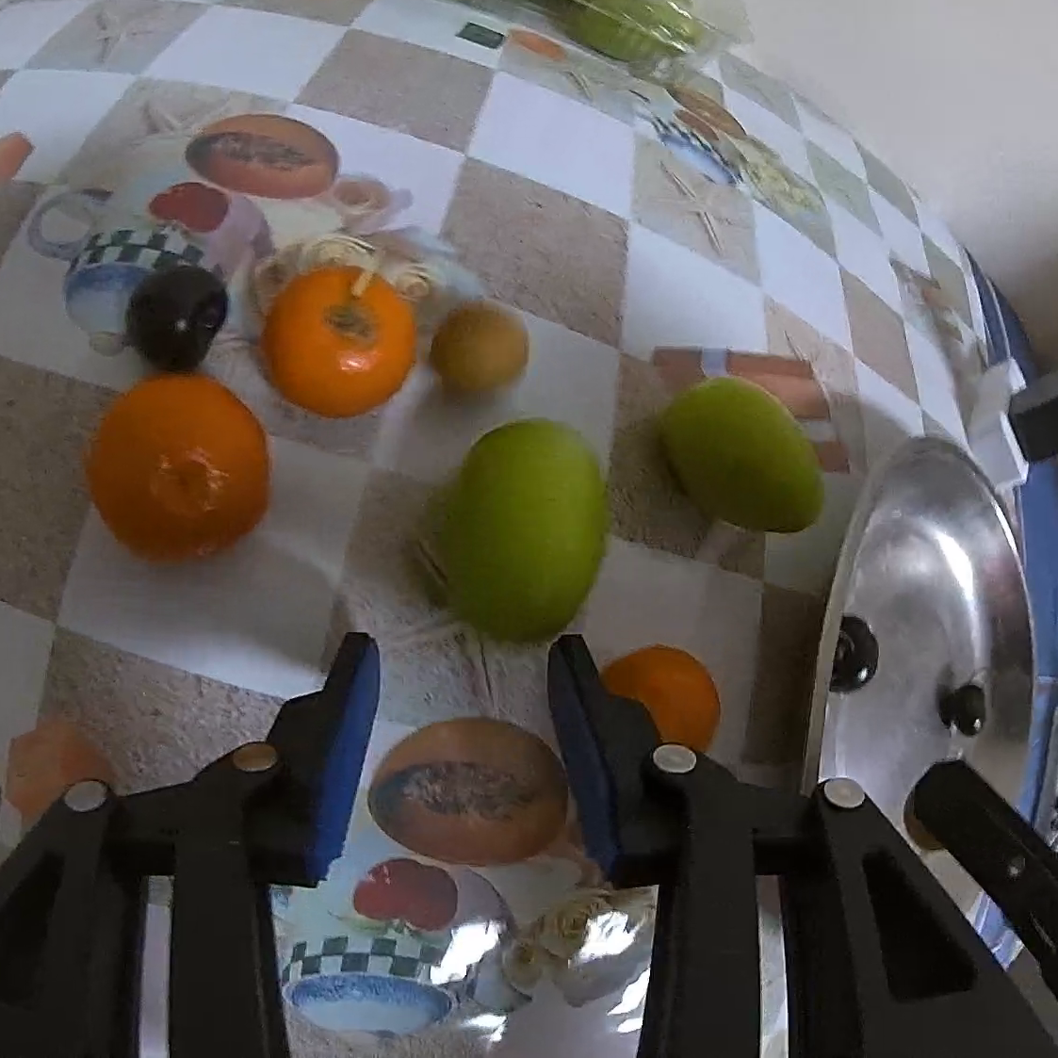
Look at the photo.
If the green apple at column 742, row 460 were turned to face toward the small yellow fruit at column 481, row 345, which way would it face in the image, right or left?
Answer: left
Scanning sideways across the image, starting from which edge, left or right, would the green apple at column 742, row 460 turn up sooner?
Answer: right
